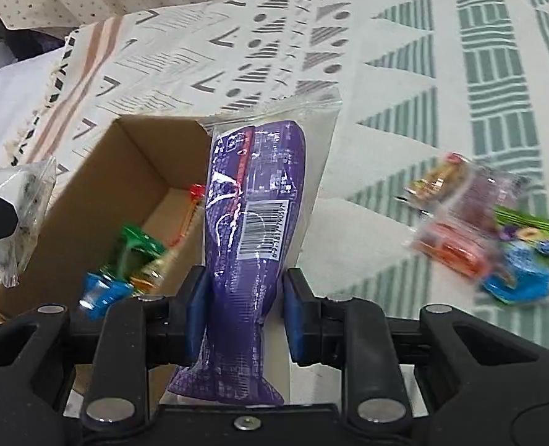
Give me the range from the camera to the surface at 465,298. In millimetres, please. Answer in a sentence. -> The surface at 465,298 lies at roughly 274 mm from the camera.
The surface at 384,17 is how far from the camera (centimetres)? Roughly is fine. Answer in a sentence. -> The distance between the lens and the surface at 384,17 is 46 cm.
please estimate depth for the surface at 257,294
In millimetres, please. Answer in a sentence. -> In camera coordinates, the surface at 257,294 has a depth of 131 mm.
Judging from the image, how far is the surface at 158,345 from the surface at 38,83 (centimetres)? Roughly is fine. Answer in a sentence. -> Measured point to point, the surface at 158,345 and the surface at 38,83 are 82 cm apart.
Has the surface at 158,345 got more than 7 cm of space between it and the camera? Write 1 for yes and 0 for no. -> 1
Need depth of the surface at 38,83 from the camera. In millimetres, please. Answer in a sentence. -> Measured from the camera, the surface at 38,83 is 744 mm away.
